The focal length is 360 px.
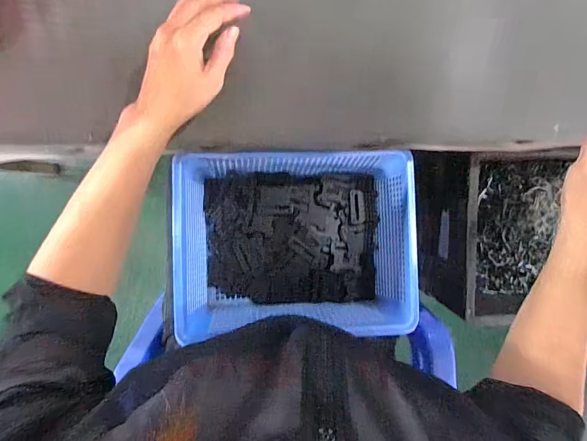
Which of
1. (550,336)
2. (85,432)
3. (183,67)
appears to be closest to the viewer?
(85,432)

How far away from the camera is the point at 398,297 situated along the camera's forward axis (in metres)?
0.494

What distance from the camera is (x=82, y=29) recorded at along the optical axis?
384 mm

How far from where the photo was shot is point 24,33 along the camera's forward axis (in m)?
0.370

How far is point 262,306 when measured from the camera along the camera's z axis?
1.742 ft

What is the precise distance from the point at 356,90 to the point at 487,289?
1.314 feet

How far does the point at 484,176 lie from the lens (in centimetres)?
58.6

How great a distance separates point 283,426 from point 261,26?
0.461 m

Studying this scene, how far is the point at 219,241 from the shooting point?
0.516 m

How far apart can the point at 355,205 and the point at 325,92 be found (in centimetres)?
16.9

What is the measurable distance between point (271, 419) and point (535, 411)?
255mm

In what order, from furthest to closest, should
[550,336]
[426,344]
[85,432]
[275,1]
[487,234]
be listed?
1. [487,234]
2. [426,344]
3. [275,1]
4. [550,336]
5. [85,432]

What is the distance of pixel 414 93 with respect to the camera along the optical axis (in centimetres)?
50.1

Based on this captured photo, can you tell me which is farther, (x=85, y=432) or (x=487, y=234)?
(x=487, y=234)

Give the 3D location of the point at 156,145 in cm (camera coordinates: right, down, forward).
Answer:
(-13.0, -7.1, 34.5)

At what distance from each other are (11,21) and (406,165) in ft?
1.515

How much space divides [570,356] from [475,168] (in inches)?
9.55

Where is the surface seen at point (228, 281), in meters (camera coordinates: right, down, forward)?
(-0.094, 0.088, 0.525)

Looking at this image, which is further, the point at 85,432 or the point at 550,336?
the point at 550,336

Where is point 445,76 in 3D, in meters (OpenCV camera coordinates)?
(0.203, -0.191, 0.481)

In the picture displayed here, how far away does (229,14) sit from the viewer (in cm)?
33.9

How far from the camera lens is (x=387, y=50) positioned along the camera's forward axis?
490 millimetres

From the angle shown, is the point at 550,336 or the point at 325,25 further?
the point at 325,25
